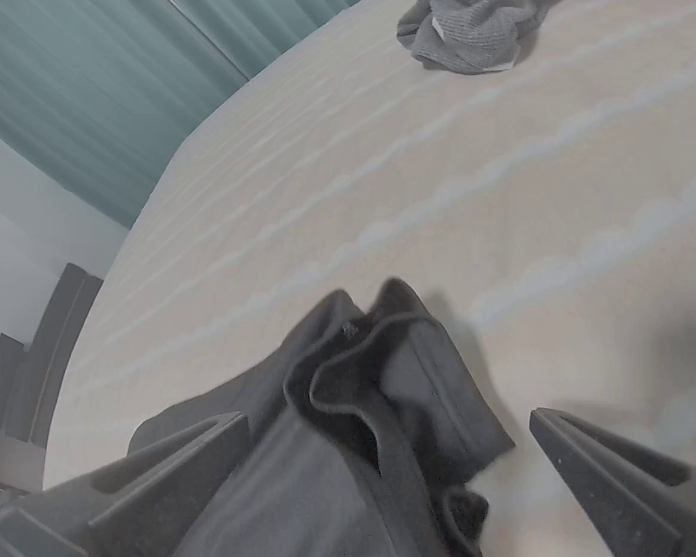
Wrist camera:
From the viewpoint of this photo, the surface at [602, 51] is 0.145 meters away.
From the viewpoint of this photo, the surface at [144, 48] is 1.165 meters away.
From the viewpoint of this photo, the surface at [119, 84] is 1.300 meters away.
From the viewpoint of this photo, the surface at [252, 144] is 0.470 meters away.
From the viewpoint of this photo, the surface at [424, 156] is 0.203 meters away.
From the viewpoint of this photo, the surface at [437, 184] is 0.182 meters away.
